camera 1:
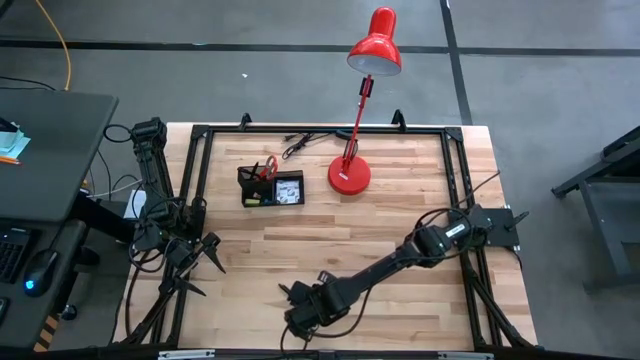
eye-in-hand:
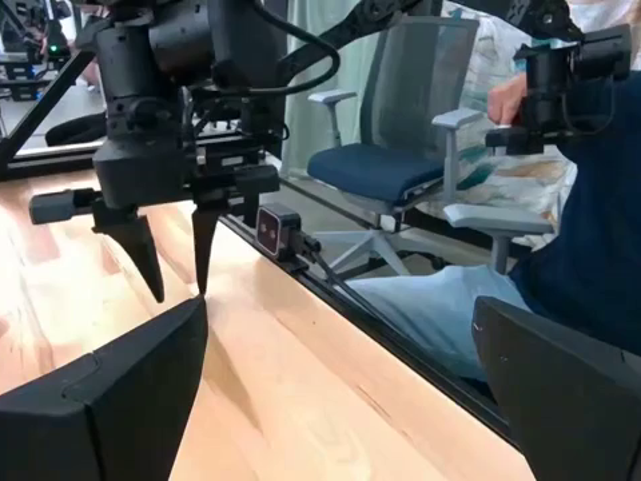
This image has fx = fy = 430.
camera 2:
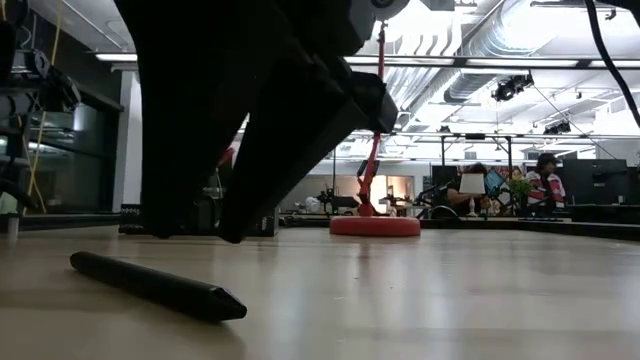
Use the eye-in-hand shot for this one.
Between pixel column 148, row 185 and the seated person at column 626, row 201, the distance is 60.0 cm.
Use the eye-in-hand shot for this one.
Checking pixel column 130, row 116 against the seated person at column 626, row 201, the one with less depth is pixel column 130, row 116.
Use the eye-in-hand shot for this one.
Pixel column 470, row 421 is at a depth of 29.3 cm.
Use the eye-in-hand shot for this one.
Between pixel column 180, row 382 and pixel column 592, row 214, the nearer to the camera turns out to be pixel column 180, row 382.
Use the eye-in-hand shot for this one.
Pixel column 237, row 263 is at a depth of 46.7 cm.
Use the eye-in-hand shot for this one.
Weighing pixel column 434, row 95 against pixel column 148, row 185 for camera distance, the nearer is pixel column 148, row 185.
